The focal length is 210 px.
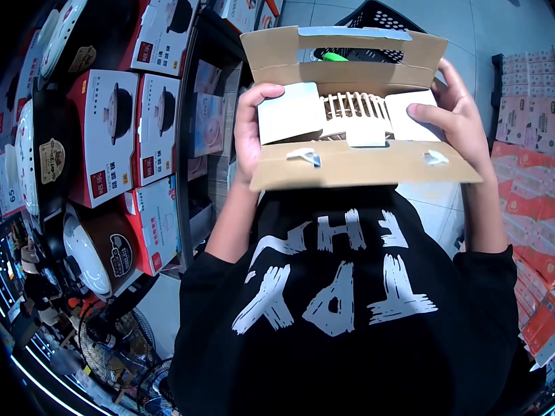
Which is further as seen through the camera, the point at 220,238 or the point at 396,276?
the point at 220,238

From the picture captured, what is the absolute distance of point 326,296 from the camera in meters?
0.194

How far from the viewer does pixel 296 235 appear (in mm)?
286

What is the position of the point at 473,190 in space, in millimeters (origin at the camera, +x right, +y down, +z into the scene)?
(238, -23, 179)

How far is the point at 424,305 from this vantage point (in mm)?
153

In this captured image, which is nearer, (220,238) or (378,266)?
(378,266)

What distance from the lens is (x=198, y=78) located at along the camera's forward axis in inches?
24.68

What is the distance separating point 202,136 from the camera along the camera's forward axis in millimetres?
648

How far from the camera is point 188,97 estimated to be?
0.473 m

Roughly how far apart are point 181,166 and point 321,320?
508mm

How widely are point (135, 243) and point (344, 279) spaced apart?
1.511ft

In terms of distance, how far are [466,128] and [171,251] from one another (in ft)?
2.153

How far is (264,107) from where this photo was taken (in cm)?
20.6

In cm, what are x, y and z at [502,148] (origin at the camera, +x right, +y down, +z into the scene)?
(147.2, -41.4, 76.6)

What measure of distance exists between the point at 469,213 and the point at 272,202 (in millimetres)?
329

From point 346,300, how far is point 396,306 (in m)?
0.050

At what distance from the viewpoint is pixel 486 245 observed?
7.66 inches

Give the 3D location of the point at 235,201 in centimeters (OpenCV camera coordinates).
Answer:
(-6.0, -0.9, 30.2)

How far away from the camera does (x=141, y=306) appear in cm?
73.7

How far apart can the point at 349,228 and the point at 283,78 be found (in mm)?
206
